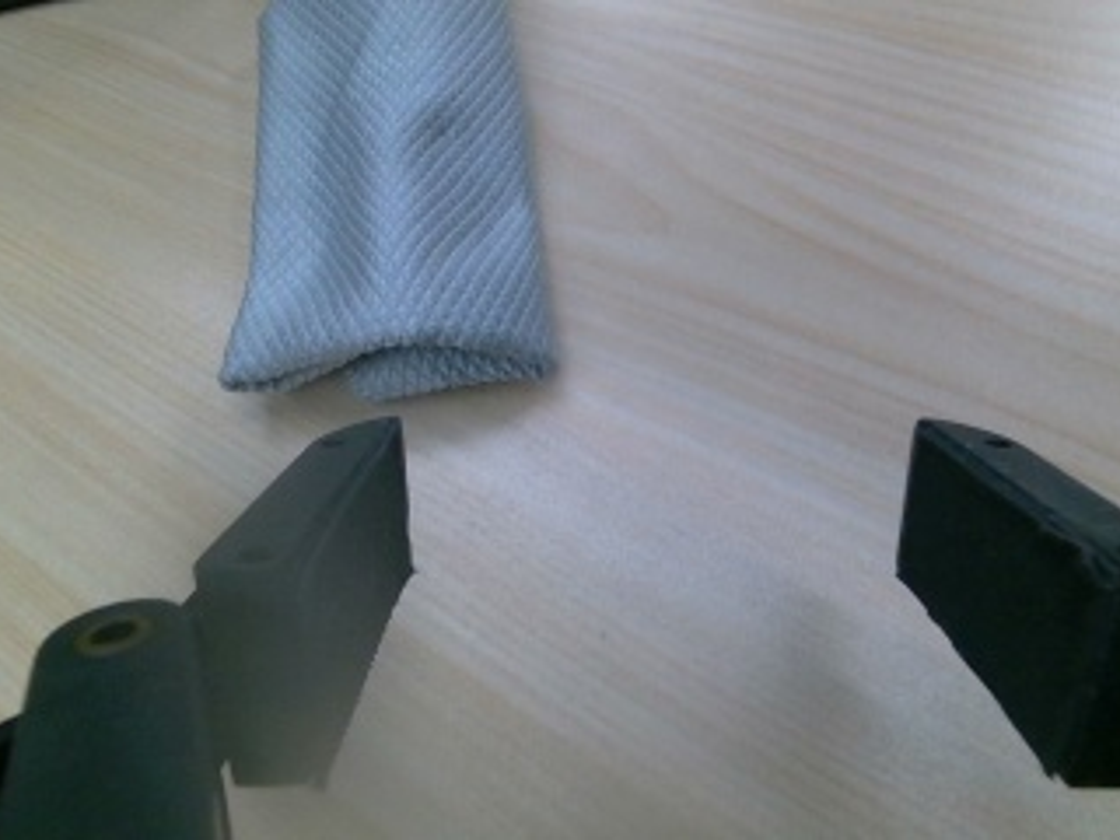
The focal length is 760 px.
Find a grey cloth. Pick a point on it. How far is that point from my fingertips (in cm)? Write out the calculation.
Where the fingertips would meet: pixel (650, 463), depth ≈ 11.2 cm
Grey cloth: pixel (397, 285), depth ≈ 14.6 cm
Forward = object depth − fingertip depth = 14.6 − 11.2 = 3.4 cm
Right of the fingertips ≈ -4.6 cm
Down from the fingertips ≈ -3.2 cm
Total distance = √(forward² + right² + down²) = √(3.4² + (-4.6)² + (-3.2)²) = 6.6 cm
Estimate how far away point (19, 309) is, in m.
0.180
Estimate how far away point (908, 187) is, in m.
0.177
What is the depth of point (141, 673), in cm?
5.8
